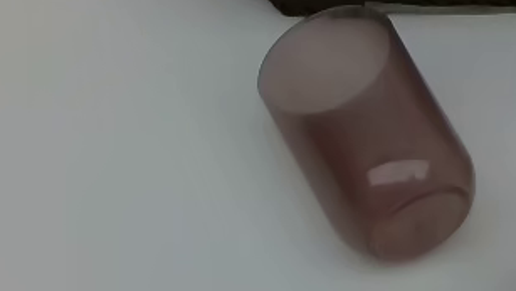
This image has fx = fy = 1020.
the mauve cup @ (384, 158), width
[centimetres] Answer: 6.2 centimetres.
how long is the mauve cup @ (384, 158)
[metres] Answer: 0.111 metres.
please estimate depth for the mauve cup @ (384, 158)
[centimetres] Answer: 40.2 centimetres.
